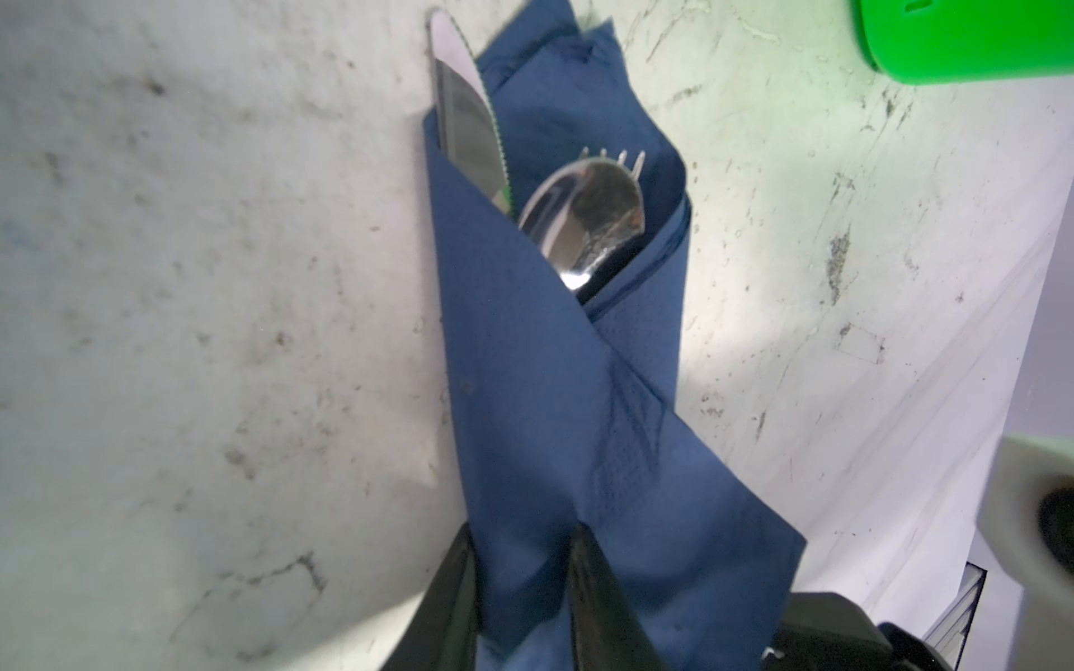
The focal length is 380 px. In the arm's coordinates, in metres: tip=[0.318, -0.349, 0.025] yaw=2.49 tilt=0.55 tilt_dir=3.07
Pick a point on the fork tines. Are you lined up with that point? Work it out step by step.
Fork tines: at (639, 165)
Where the gripper would land: (524, 549)
Gap right in the image ~ 0.035 m
Gap up in the image ~ 0.088 m
Image right, in the arm's axes = (cos(yaw), sin(yaw)) = (cos(2.49), sin(2.49)) = (-0.795, 0.606)
Image up, in the arm's axes = (-sin(yaw), cos(yaw)) = (-0.606, -0.795)
Move = gap right * image right + gap up * image up = 0.035 * (-0.795, 0.606) + 0.088 * (-0.606, -0.795) = (-0.081, -0.049) m
New position = tip + move = (0.318, -0.349) + (-0.081, -0.049) = (0.237, -0.398) m
Length of the move = sqrt((-0.081)**2 + (-0.049)**2) = 0.095 m
Lined up (within 0.02 m)? 0.095 >= 0.02, so no
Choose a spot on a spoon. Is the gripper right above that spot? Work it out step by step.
Spoon: at (586, 221)
Where the gripper would land: (524, 549)
Gap right in the image ~ 0.018 m
Gap up in the image ~ 0.074 m
Image right, in the arm's axes = (cos(yaw), sin(yaw)) = (cos(2.49), sin(2.49)) = (-0.795, 0.606)
Image up, in the arm's axes = (-sin(yaw), cos(yaw)) = (-0.606, -0.795)
Move = gap right * image right + gap up * image up = 0.018 * (-0.795, 0.606) + 0.074 * (-0.606, -0.795) = (-0.059, -0.048) m
New position = tip + move = (0.318, -0.349) + (-0.059, -0.048) = (0.259, -0.397) m
Length of the move = sqrt((-0.059)**2 + (-0.048)**2) = 0.076 m
Lined up (within 0.02 m)? 0.076 >= 0.02, so no
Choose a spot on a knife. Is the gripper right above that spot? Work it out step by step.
Knife: at (465, 116)
Where the gripper would land: (524, 549)
Gap right in the image ~ -0.011 m
Gap up in the image ~ 0.092 m
Image right, in the arm's axes = (cos(yaw), sin(yaw)) = (cos(2.49), sin(2.49)) = (-0.795, 0.606)
Image up, in the arm's axes = (-sin(yaw), cos(yaw)) = (-0.606, -0.795)
Move = gap right * image right + gap up * image up = -0.011 * (-0.795, 0.606) + 0.092 * (-0.606, -0.795) = (-0.047, -0.080) m
New position = tip + move = (0.318, -0.349) + (-0.047, -0.080) = (0.271, -0.429) m
Length of the move = sqrt((-0.047)**2 + (-0.080)**2) = 0.093 m
Lined up (within 0.02 m)? 0.093 >= 0.02, so no
